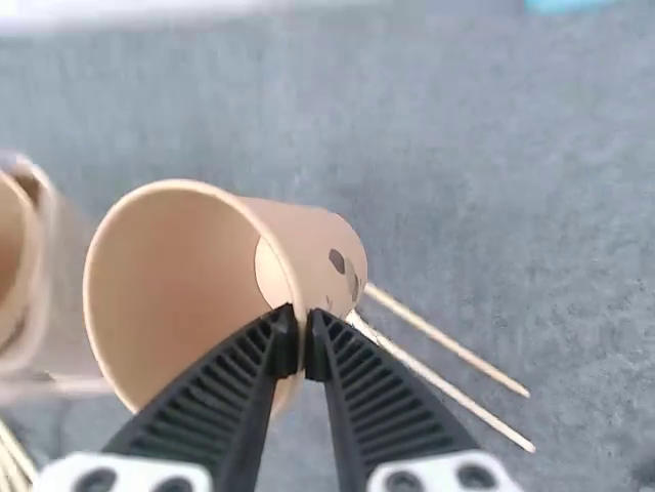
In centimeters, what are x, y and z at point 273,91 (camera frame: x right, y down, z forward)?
(-4.0, -12.1, 38.0)

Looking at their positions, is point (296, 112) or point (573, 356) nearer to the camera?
point (573, 356)

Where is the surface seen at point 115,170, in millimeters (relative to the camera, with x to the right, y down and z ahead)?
(-163, -54, 365)

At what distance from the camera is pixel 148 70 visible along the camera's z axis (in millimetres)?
389

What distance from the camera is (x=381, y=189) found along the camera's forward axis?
13.96 inches

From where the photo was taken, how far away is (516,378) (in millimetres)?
312

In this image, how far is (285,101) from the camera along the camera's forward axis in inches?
14.86

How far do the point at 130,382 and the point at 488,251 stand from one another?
0.264m

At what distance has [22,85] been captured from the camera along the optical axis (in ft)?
1.274

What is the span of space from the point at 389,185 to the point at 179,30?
0.738 ft

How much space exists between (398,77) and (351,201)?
0.120 meters

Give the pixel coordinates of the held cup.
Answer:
[185, 297]

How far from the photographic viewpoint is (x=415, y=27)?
15.95 inches

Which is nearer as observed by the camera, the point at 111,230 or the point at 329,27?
the point at 111,230

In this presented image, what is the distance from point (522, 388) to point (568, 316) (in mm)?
62

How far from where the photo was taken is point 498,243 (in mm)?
343

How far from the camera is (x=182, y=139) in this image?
14.43 inches

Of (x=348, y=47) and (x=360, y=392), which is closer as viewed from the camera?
(x=360, y=392)
